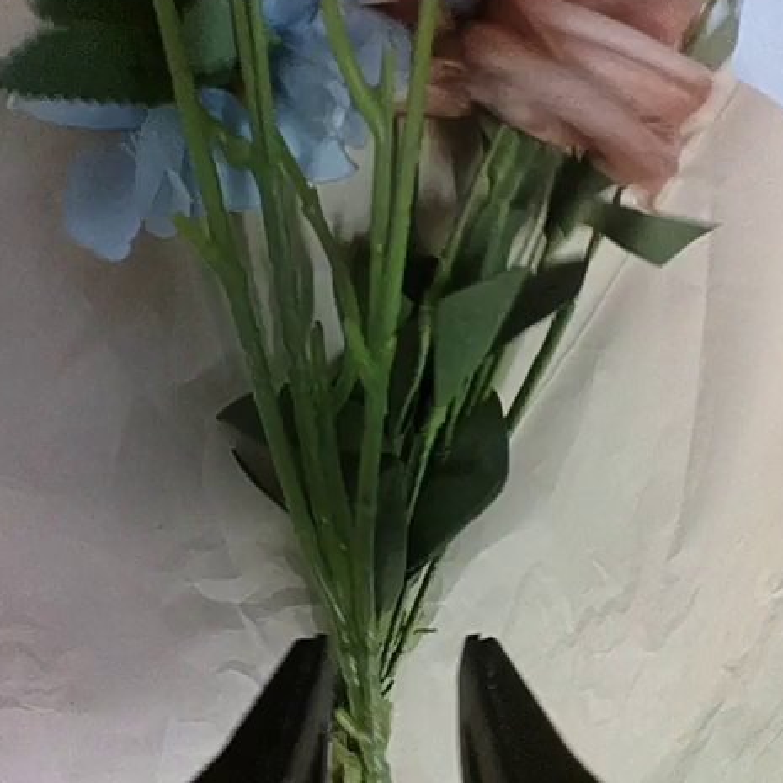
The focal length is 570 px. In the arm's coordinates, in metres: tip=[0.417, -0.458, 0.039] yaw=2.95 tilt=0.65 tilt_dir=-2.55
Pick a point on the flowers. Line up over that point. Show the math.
Flowers: pixel (384, 396)
Going straight down, the gripper lands at: (382, 638)
Gap right in the image ≈ -0.002 m
Gap up in the image ≈ 0.047 m
Image right, in the arm's axes = (cos(yaw), sin(yaw)) = (cos(2.95), sin(2.95)) = (-0.982, 0.190)
Image up, in the arm's axes = (-sin(yaw), cos(yaw)) = (-0.190, -0.982)
Move = gap right * image right + gap up * image up = -0.002 * (-0.982, 0.190) + 0.047 * (-0.190, -0.982) = (-0.007, -0.047) m
New position = tip + move = (0.417, -0.458) + (-0.007, -0.047) = (0.410, -0.505) m
Length of the move = sqrt((-0.007)^2 + (-0.047)^2) = 0.048 m
Already lined up (within 0.02 m)? 0.048 >= 0.02, so no
